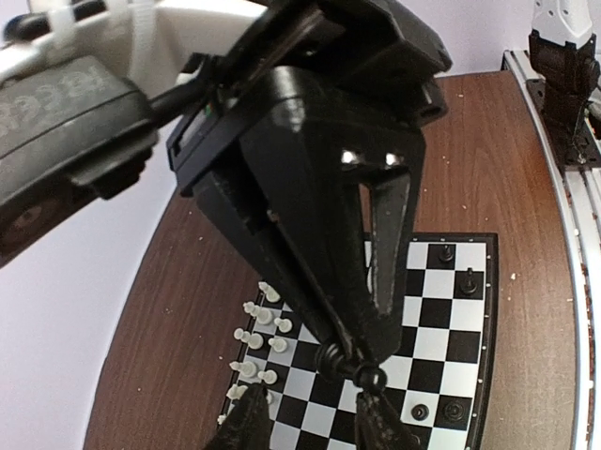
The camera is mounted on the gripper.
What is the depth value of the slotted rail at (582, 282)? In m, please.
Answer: 0.242 meters
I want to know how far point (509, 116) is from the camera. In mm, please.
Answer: 388 millimeters
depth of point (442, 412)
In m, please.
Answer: 0.236 meters
